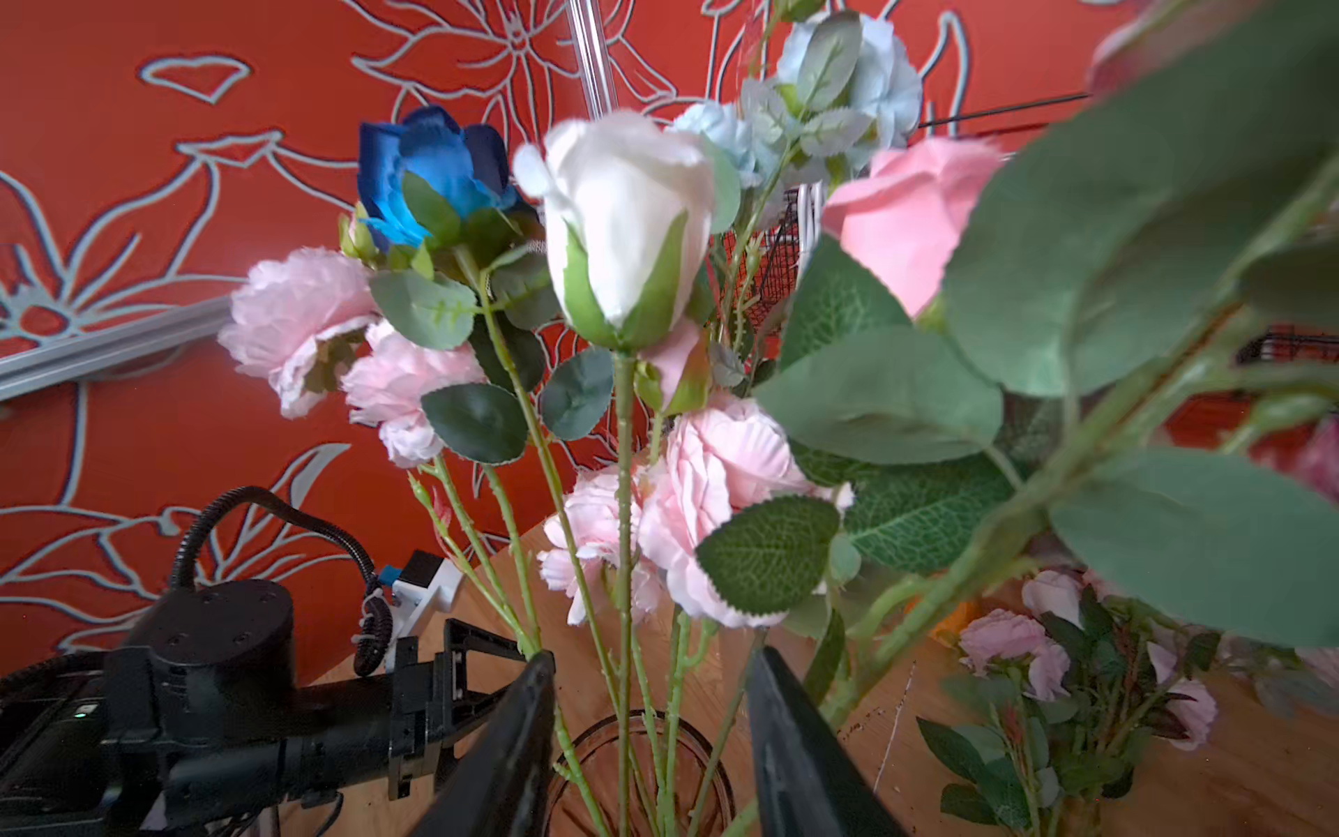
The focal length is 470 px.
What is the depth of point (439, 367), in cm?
18.0
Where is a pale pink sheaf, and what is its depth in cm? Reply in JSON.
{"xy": [304, 298], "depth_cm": 19.5}
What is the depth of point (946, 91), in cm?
43.6
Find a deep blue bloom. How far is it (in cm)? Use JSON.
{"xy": [457, 158], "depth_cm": 16.9}
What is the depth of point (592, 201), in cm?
11.5
